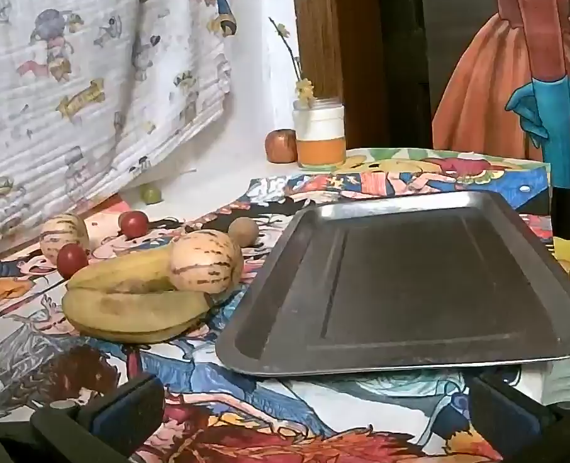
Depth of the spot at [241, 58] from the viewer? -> 0.776 m
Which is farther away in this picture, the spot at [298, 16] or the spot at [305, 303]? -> The spot at [298, 16]
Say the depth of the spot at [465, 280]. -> 0.300 m
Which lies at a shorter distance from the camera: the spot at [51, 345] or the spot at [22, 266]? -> The spot at [51, 345]
